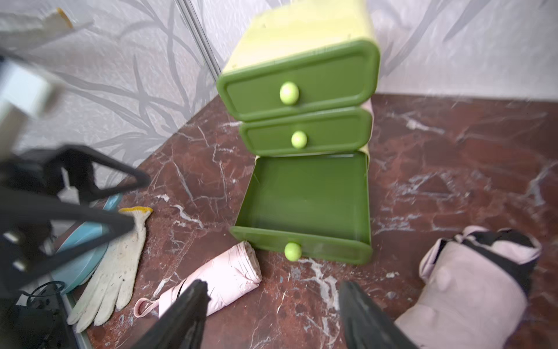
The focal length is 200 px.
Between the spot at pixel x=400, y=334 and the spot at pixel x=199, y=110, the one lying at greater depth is the spot at pixel x=199, y=110.
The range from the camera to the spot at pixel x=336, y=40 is 20 centimetres.
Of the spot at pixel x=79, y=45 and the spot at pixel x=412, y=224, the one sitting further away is the spot at pixel x=79, y=45.
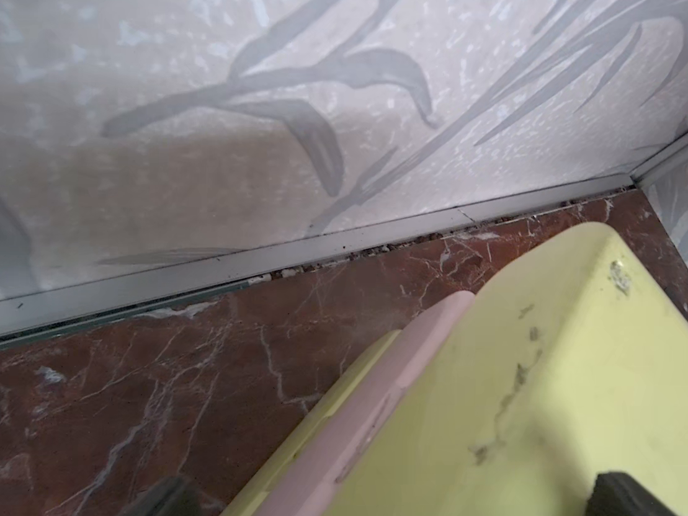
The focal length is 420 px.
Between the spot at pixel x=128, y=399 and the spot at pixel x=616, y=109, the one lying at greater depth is the spot at pixel x=616, y=109.
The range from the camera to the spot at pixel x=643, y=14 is 28 centimetres.
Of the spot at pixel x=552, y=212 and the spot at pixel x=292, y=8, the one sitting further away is the spot at pixel x=552, y=212.
